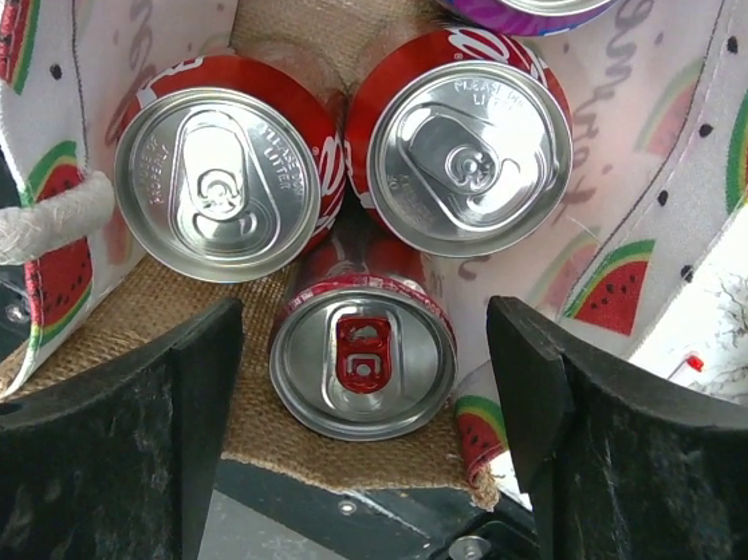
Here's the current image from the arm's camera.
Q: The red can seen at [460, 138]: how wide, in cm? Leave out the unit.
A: 6.0
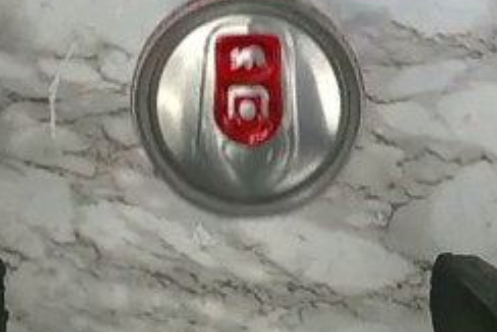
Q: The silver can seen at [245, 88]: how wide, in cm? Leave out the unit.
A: 5.1
